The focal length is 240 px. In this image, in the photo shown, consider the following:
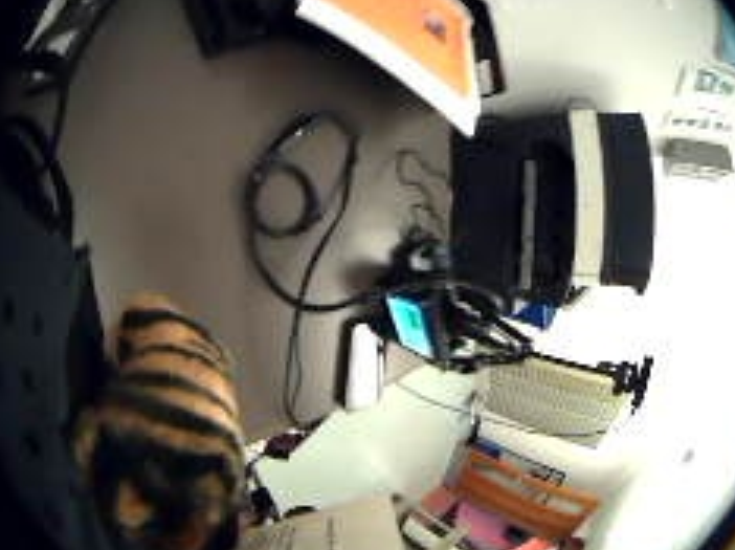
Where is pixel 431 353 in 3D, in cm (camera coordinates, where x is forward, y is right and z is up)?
(33.8, 9.4, -11.8)

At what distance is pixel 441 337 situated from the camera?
314 millimetres

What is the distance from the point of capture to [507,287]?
2.196ft

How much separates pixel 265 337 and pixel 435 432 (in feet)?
8.684

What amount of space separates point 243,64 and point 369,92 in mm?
181

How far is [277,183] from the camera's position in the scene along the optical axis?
0.242m

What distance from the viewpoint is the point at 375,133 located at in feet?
1.012

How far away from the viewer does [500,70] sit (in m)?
0.261

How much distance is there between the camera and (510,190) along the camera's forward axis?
62.1 cm

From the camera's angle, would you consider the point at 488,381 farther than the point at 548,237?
Yes

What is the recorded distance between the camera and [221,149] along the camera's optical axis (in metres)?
0.197

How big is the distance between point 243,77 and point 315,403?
43.6cm

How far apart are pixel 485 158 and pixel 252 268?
752 mm

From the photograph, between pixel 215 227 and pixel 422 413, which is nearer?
pixel 215 227

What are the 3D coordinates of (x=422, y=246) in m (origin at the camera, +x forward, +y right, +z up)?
(0.388, 0.092, 0.046)

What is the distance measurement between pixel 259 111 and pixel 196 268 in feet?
0.588

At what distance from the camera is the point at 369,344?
358 mm

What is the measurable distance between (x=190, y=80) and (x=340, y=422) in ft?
5.447

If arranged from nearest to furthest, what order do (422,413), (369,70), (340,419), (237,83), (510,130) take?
(237,83) → (369,70) → (510,130) → (340,419) → (422,413)

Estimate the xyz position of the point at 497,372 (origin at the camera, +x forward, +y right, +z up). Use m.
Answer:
(2.467, 1.501, -1.180)

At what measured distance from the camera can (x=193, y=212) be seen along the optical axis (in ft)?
0.641

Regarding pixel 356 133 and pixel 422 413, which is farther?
pixel 422 413

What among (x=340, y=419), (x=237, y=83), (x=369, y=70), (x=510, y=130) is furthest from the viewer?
(x=340, y=419)
